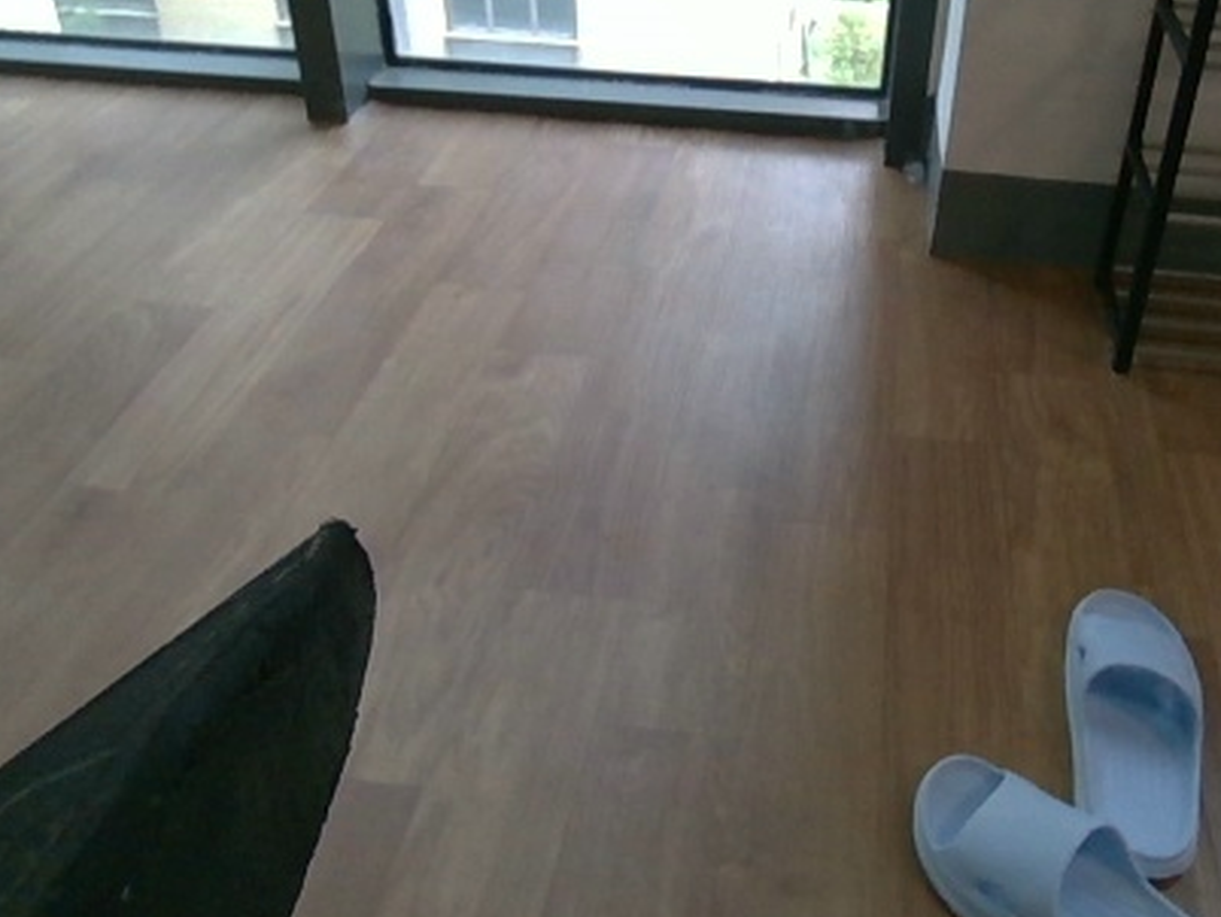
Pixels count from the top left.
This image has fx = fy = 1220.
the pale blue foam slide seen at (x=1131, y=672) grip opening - 8.4 centimetres.
